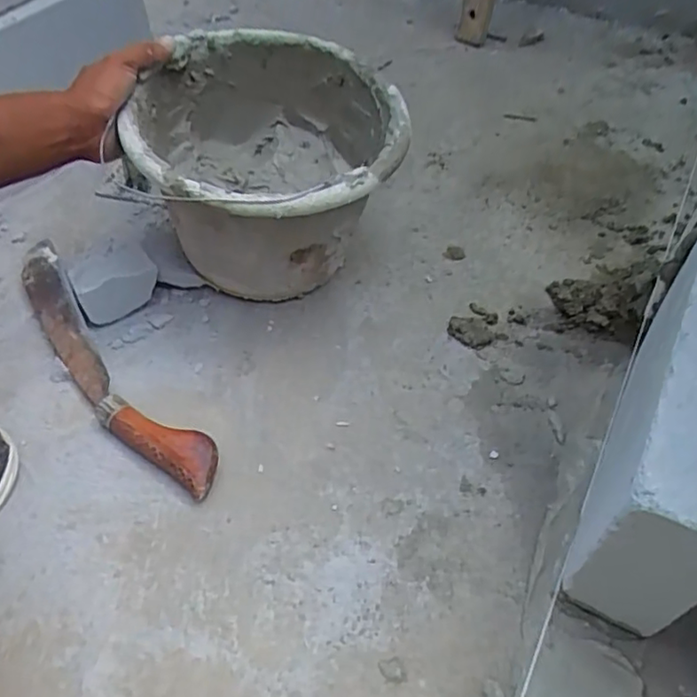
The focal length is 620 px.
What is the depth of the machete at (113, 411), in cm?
65.6
